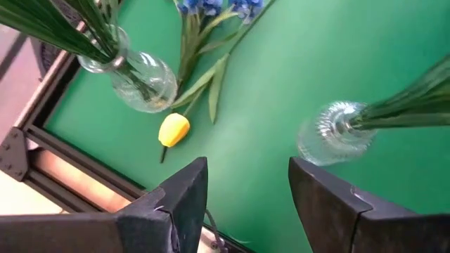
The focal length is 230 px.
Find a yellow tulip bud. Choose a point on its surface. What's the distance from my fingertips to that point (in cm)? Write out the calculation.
Where the fingertips would meet: at (248, 168), depth ~ 11.0 cm
Yellow tulip bud: at (173, 130), depth ~ 29.8 cm
Forward = object depth - fingertip depth = 29.8 - 11.0 = 18.8 cm
Right of the fingertips ~ -8.1 cm
Down from the fingertips ~ -1.7 cm
Total distance = sqrt(forward**2 + right**2 + down**2) = sqrt(18.8**2 + (-8.1)**2 + (-1.7)**2) = 20.5 cm
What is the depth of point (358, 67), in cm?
31.7
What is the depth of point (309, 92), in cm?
31.7
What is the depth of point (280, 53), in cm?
33.2
